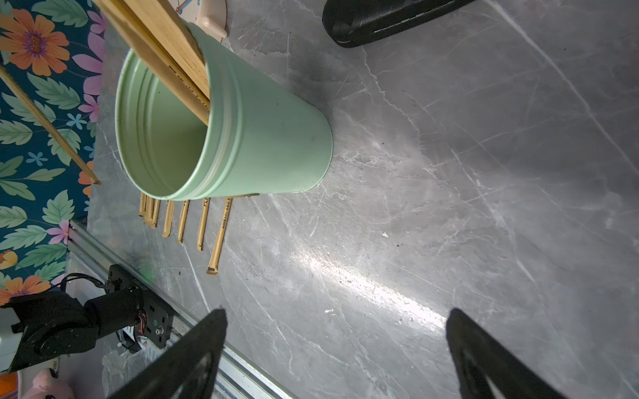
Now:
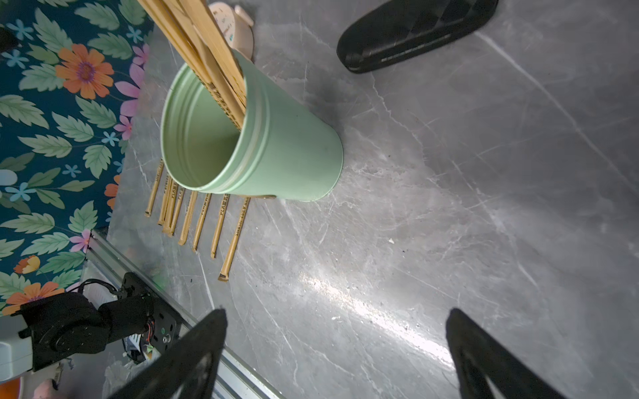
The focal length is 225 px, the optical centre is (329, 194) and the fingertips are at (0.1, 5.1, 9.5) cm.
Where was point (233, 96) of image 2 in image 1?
[190, 89]
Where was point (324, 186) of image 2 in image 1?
[312, 176]
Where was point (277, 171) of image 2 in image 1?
[257, 169]
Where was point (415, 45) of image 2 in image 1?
[413, 14]
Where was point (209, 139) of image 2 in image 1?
[180, 129]
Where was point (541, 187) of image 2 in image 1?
[546, 179]
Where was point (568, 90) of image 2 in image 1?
[584, 69]
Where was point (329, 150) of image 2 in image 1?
[316, 138]
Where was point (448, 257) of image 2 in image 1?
[444, 251]
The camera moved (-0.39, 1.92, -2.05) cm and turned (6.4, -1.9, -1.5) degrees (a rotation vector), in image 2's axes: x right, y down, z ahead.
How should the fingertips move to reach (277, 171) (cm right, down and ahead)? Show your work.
Same point in image 1: (257, 169)
Lens distortion: small
With the camera's turn undone = (257, 169) rotated by (-6.4, 1.9, 1.5) degrees = (266, 193)
Shift in y = 193 - 171 = 22 px
Pixels from centre = 193 - 194 = -1 px
Depth = (focal length * move down - pixels from centre * move ahead) / shift = (225 * 1.92 - (-1) * (-2.05)) / 22 = (432 - 2.05) / 22 = 429.95 / 22 = 19.5 cm
Right of the camera = (x - centre x) * depth / focal length = (277 - 329) * 19.5 / 225 = -4.5 cm
Down from the camera = (y - centre y) * depth / focal length = (171 - 194) * 19.5 / 225 = -2.0 cm
From the fingertips = (right, down, depth) - fingertips = (-4.5, -2.0, 19.5) - (0.1, 5.1, 9.5) = (-4.6, -7.1, 10.0) cm
If I closed now, would that point be between the fingertips? no
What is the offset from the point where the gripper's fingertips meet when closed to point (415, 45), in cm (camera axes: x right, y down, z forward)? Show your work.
Same point in image 1: (413, 14)
Lens distortion: small
With the camera's turn undone = (413, 14) rotated by (-6.4, 1.9, 1.5) degrees = (419, 52)
Shift in y = 52 - 45 = 7 px, too small to triangulate
Depth ≈ 23.3 cm
Right of the camera ≈ 8.9 cm
Down from the camera ≈ -14.4 cm
From the fingertips = (right, down, depth) - fingertips = (8.9, -14.4, 23.3) - (0.1, 5.1, 9.5) = (8.8, -19.5, 13.8) cm
If I closed now, would that point be between the fingertips? no
